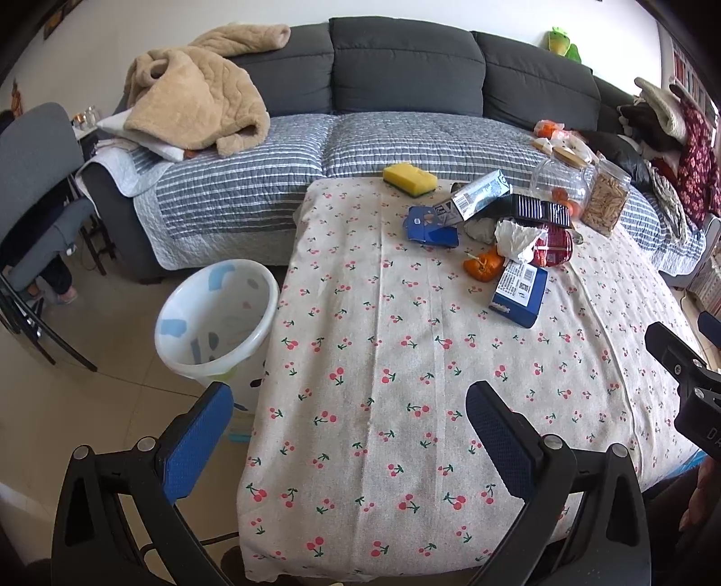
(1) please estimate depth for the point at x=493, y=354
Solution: That's 0.24 metres.
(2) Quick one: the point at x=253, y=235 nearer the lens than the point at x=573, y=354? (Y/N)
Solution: N
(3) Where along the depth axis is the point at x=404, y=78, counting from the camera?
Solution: Roughly 0.71 metres.
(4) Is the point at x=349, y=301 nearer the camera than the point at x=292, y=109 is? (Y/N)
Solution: Y
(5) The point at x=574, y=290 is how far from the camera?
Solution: The camera is 0.29 metres from the point at x=574, y=290.
